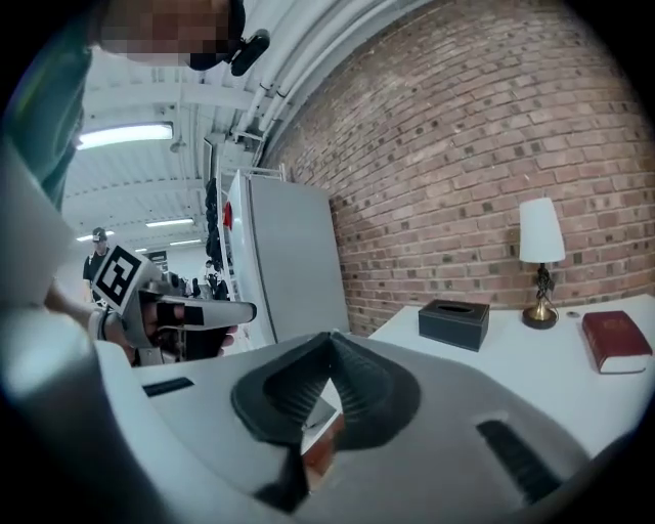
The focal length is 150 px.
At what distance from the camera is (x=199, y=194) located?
2787 mm

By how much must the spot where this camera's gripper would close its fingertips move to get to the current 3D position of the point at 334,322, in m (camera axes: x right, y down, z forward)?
(0.039, 0.345, 0.785)

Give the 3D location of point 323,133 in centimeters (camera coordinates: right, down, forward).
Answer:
(-3.7, -92.7, 98.1)

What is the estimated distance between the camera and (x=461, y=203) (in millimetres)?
485

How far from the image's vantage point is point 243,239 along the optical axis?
0.61 meters

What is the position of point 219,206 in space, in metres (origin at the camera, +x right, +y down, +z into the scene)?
(-0.799, -0.372, 0.966)

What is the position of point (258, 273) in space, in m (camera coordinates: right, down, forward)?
(-0.304, 0.072, 0.633)

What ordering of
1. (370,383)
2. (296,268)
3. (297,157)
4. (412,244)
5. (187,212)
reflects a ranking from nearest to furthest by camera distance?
1. (370,383)
2. (412,244)
3. (296,268)
4. (297,157)
5. (187,212)

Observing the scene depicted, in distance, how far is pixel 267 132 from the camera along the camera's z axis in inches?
52.58

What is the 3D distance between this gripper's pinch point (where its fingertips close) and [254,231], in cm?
64.0

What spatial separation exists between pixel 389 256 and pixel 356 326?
0.56 metres

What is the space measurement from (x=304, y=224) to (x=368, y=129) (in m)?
0.67

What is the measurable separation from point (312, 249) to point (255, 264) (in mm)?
322

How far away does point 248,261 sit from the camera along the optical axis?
605 mm

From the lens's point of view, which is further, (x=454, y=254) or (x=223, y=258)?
(x=223, y=258)

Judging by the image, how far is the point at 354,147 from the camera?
0.82m

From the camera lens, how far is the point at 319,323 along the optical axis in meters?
0.82

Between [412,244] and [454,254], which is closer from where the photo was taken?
[454,254]

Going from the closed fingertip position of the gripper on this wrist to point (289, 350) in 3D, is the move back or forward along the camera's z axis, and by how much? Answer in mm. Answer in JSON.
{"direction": "back", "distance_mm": 28}

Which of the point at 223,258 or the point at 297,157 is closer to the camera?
the point at 223,258

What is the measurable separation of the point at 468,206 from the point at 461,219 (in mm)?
60

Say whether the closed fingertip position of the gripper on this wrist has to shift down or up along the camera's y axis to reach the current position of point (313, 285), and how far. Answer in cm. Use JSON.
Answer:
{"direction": "down", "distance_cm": 9.8}

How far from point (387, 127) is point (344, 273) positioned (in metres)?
0.91

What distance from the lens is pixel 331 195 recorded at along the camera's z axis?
3.380 ft

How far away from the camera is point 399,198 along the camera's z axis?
682mm

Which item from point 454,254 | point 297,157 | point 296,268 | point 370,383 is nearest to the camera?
point 370,383

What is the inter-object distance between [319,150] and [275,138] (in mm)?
1020
